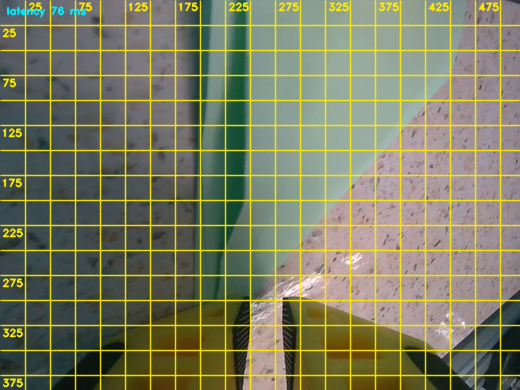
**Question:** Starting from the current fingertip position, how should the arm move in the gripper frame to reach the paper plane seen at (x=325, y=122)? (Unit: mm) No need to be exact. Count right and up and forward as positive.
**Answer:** 17, 51, 21

